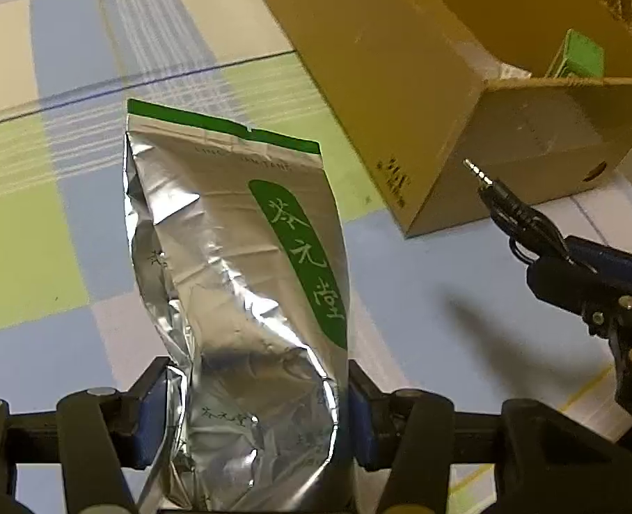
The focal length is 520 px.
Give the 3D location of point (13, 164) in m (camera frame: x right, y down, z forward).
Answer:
(-0.203, -0.063, 0.306)

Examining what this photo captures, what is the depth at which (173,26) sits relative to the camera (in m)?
0.412

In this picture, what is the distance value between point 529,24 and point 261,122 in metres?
0.275

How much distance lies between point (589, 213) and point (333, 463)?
1.188 feet

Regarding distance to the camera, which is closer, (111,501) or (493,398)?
(111,501)

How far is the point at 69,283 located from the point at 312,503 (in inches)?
8.43

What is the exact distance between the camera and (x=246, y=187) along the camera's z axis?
0.151 m

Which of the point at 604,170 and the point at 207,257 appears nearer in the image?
the point at 207,257

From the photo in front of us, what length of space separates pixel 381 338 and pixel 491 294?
0.087 metres

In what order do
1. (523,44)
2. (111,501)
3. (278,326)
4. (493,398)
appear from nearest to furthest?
(111,501)
(278,326)
(493,398)
(523,44)

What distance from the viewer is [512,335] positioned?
1.029ft

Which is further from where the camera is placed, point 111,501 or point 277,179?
point 277,179

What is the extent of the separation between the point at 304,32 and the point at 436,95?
0.175m

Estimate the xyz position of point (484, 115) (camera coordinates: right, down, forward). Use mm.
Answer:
(86, -70, 247)

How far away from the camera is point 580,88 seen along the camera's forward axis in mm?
258

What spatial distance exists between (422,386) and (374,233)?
103 millimetres

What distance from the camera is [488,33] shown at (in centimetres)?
48.0

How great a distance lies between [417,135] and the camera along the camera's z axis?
291 mm

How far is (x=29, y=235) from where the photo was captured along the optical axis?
28.1cm

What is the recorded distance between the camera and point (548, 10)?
0.395 meters

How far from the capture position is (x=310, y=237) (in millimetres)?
152

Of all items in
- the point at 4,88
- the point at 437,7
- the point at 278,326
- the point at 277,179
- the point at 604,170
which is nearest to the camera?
the point at 278,326

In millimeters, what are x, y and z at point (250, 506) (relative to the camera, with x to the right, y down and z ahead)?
(-14, 60, 114)
